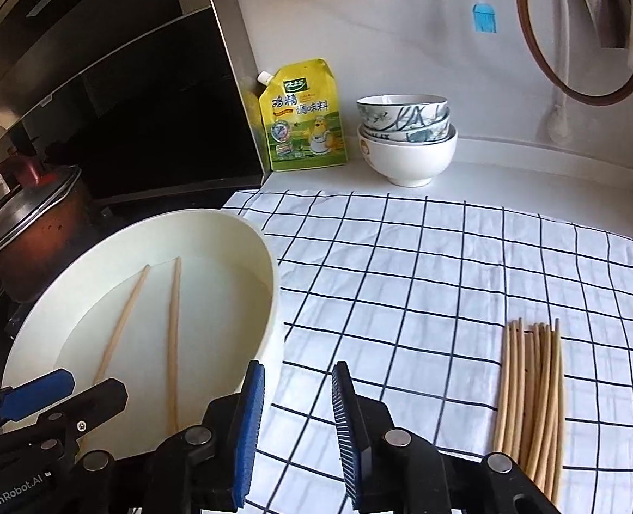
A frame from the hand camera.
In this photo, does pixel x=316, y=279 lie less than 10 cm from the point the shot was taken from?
No.
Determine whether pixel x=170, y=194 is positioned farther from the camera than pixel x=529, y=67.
Yes.
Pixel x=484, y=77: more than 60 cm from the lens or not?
No.
